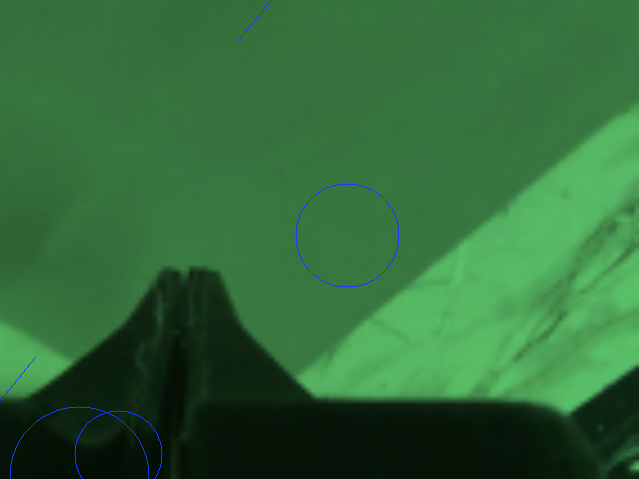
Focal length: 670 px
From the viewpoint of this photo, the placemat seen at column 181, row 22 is 17.3 cm away.
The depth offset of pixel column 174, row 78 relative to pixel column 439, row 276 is -9.3 cm.
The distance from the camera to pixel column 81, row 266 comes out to 20.9 cm.
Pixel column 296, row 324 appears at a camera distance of 25.0 cm.
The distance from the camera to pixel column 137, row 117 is 18.5 cm.
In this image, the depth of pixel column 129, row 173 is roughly 19.4 cm.
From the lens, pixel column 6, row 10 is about 15.8 cm away.
